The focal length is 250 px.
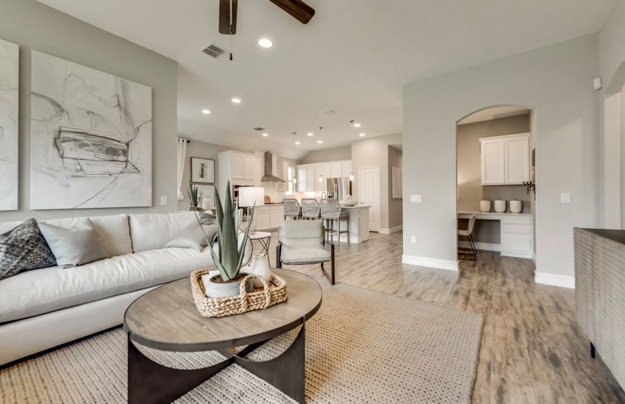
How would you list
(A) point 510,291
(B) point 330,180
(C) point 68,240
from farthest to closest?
1. (B) point 330,180
2. (A) point 510,291
3. (C) point 68,240

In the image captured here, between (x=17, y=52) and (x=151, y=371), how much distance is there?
9.83 feet

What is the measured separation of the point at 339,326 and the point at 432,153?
292cm

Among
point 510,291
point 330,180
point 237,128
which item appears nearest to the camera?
point 510,291

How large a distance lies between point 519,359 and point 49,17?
15.9 feet

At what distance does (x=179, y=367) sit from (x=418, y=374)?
1440mm

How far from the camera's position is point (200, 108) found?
16.5ft

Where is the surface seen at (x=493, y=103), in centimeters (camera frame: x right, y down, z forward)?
(239, -130, 328)

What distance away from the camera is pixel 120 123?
2.84m

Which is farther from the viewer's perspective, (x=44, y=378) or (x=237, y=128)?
(x=237, y=128)

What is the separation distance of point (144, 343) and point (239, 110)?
4.90 metres

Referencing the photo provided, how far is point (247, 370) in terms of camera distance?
4.87 feet

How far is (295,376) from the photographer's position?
4.06ft

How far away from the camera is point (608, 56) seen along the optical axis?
97.4 inches

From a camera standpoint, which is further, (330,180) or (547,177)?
(330,180)

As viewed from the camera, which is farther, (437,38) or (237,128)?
(237,128)

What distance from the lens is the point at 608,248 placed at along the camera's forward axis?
4.17 feet

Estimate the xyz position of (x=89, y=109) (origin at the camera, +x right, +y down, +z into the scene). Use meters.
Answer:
(-2.36, -0.98, 2.62)

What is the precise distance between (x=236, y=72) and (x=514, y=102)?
3734 millimetres

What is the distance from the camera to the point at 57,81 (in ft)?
7.93

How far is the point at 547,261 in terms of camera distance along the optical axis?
2990mm

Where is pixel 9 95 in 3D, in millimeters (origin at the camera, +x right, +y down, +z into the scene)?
(-2651, -926, 2166)

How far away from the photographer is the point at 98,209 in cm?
272
